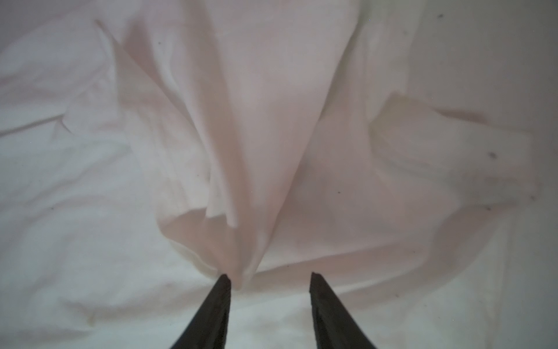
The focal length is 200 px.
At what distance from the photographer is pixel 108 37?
0.149m

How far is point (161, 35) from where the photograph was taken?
141 millimetres

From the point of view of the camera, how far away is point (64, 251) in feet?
0.537

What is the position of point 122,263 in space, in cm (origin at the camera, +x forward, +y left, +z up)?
(15.5, 11.5, -6.6)

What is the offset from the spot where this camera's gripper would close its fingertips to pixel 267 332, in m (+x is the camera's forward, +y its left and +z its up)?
(0.044, 0.000, -0.054)

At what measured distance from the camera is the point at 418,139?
11.9cm

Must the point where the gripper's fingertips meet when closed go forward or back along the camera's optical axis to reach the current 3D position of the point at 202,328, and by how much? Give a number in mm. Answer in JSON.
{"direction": "back", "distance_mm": 31}

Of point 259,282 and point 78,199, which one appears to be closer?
point 259,282

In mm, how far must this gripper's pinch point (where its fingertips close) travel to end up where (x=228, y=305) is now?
19

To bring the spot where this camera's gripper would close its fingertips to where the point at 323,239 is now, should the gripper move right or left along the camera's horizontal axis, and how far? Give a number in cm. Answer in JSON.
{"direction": "right", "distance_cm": 3.7}

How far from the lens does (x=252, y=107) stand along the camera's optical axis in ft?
0.437

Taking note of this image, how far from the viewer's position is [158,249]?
0.149m

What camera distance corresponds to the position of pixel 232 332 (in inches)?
5.55

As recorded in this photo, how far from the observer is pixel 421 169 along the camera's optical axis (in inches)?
4.68

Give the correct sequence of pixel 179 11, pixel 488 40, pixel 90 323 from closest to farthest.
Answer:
1. pixel 488 40
2. pixel 179 11
3. pixel 90 323

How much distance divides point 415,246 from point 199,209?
141mm

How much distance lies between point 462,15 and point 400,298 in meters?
0.162

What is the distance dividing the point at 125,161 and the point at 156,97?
0.053 m

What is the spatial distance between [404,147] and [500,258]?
79mm

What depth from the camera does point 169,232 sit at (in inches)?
5.45

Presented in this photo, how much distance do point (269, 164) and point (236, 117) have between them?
0.037 meters

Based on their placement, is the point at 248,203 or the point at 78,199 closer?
the point at 248,203

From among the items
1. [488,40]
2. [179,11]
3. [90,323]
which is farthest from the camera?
[90,323]

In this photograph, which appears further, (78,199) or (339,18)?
(78,199)

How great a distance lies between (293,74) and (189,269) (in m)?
0.149

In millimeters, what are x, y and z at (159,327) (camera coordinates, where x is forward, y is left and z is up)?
(151, 84, -111)

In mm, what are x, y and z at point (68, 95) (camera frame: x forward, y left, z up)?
(159, 163, 59)
